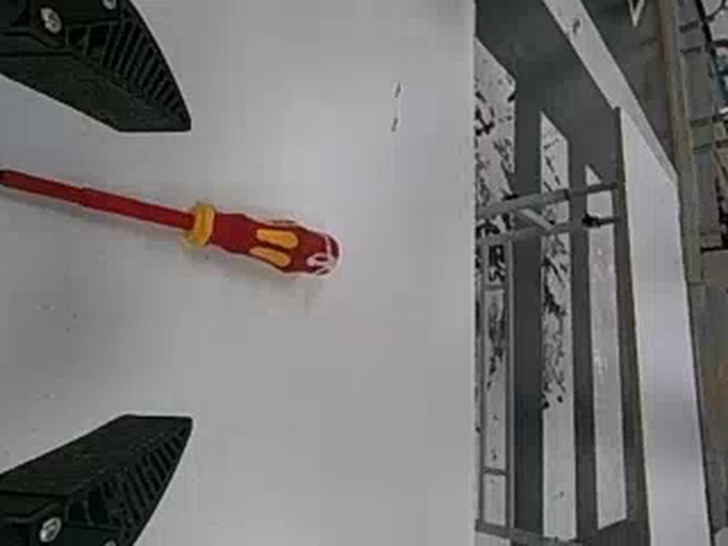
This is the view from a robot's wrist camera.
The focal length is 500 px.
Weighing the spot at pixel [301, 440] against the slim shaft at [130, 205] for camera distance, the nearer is the slim shaft at [130, 205].
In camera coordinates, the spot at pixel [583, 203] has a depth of 3.180 meters.
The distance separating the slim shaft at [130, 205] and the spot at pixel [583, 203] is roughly 3.340 meters.
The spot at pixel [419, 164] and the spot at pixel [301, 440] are 0.273 meters apart.
